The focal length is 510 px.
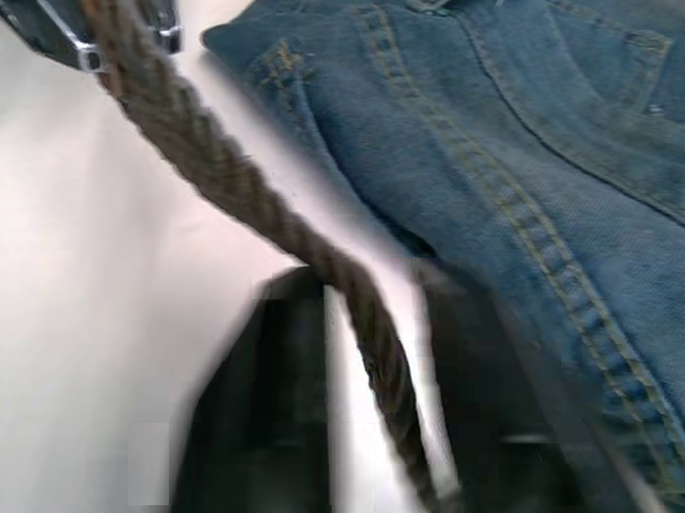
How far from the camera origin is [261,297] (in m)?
0.08

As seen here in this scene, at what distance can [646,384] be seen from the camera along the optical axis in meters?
0.14

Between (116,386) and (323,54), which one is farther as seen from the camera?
(323,54)

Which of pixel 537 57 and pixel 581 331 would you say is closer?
pixel 581 331

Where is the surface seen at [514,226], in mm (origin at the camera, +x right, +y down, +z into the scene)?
(51, -9, 150)

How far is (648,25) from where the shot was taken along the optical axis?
0.624ft

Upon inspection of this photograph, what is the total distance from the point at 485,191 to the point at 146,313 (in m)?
0.11

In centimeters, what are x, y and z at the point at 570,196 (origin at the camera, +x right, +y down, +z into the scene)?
(7.1, -1.9, 15.7)

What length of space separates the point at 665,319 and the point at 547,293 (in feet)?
0.11

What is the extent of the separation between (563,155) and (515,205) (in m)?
0.03

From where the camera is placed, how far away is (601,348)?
140 mm

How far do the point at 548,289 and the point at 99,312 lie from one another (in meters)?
0.13

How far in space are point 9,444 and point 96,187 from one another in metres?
0.08

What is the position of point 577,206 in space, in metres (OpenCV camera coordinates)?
(0.072, -0.015, 0.154)

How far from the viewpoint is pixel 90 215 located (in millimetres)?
156

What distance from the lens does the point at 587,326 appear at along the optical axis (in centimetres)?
14.2

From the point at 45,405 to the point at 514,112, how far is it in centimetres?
17.2

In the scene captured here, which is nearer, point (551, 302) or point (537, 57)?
point (551, 302)

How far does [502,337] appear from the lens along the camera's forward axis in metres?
0.07

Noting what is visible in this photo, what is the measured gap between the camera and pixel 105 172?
16.2 centimetres

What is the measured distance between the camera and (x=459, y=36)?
0.605 feet
